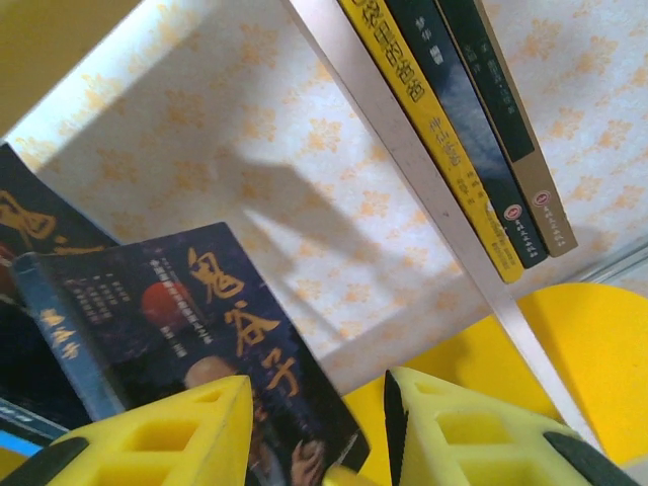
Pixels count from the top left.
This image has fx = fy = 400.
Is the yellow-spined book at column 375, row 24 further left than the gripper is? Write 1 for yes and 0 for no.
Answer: 0
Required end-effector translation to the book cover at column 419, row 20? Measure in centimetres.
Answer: 3.1 cm right, 8.2 cm up, 8.3 cm forward
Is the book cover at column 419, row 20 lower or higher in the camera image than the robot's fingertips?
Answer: higher
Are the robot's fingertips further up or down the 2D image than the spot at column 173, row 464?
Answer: up
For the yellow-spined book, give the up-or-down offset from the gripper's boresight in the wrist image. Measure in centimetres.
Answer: 8.0 cm up
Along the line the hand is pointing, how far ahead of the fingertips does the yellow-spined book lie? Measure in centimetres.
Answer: 7.7 cm
